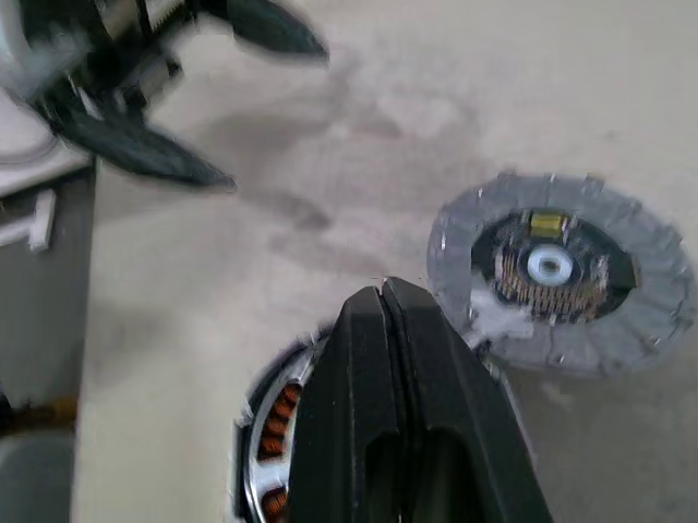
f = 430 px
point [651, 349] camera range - 6 inches
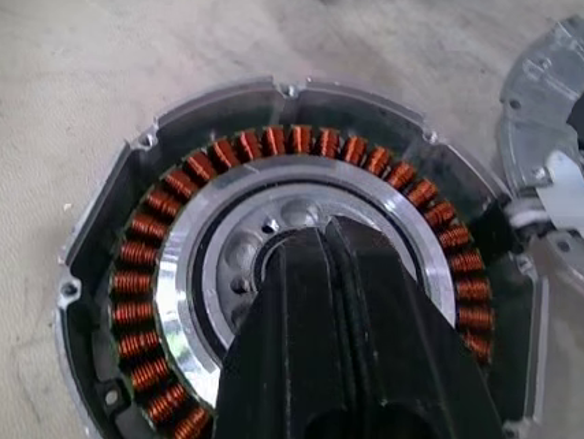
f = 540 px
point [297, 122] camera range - 5 inches
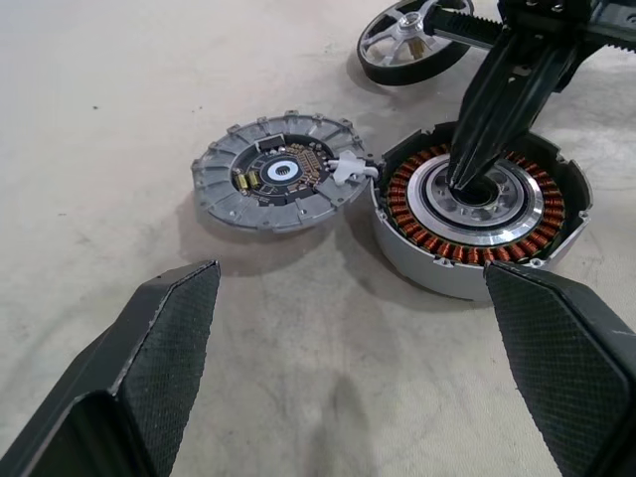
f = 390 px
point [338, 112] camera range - 11 inches
